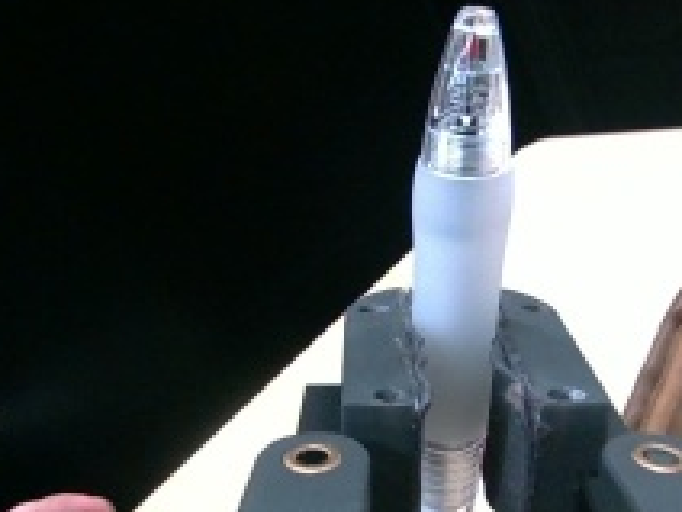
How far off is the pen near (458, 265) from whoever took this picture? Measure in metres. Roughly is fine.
0.09 metres
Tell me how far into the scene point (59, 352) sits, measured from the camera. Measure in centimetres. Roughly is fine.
108 centimetres
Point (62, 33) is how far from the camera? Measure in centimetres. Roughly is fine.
106 centimetres
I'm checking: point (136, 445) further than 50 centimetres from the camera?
yep
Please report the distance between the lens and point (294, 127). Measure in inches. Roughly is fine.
50 inches
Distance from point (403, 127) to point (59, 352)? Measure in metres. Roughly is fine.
0.75 metres
